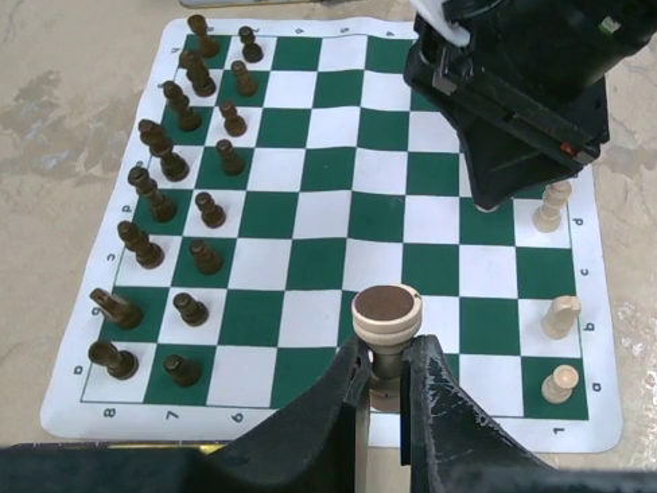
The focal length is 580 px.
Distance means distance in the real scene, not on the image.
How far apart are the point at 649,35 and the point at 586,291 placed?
0.18 m

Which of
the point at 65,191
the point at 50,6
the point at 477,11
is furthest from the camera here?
the point at 50,6

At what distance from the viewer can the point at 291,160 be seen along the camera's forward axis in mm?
421

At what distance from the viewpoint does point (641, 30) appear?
20.5 centimetres

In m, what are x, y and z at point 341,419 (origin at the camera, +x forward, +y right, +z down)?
(0.091, 0.002, 0.027)

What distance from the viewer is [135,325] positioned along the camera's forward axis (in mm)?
378

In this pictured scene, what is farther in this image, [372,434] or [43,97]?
[43,97]

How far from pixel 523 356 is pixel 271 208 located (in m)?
0.19

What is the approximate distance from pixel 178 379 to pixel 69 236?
0.455 ft

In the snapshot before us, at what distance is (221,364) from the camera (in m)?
0.36

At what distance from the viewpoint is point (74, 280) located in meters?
0.40

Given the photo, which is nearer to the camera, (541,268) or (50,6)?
(541,268)

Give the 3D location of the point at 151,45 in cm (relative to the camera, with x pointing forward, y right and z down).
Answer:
(49.6, -13.9, -16.2)

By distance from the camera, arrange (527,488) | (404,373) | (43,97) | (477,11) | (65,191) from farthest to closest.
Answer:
(43,97) → (65,191) → (477,11) → (404,373) → (527,488)

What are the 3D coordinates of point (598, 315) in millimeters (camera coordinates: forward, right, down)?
(336, 167, 43)

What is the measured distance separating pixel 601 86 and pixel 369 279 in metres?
0.18

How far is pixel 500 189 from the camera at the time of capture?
1.034 ft

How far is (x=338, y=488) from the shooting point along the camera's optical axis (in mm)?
60

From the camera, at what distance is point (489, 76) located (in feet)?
0.75

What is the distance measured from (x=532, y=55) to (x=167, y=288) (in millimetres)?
265

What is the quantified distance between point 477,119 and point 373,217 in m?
0.13

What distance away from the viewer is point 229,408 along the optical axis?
346 mm

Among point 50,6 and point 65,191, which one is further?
point 50,6
